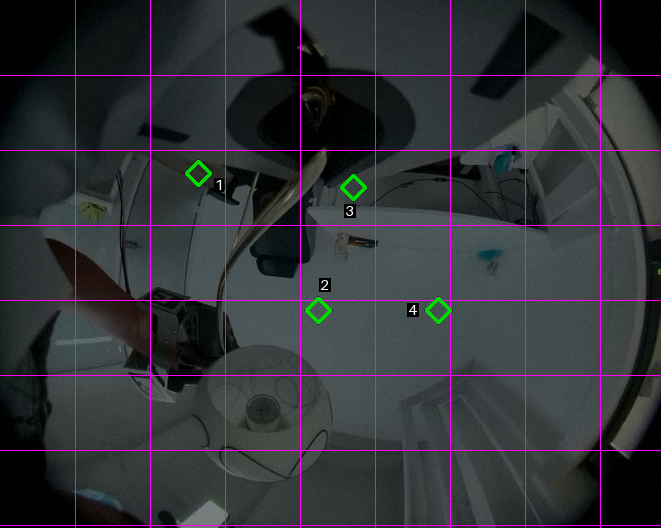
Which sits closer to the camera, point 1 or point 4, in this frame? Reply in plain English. It's point 4.
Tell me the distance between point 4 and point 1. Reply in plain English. I'd say 2.79 m.
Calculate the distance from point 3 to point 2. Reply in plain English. About 1.03 m, straight-line.
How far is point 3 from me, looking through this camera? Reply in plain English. 1.20 m from the camera.
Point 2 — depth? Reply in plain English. It's about 1.13 m away.
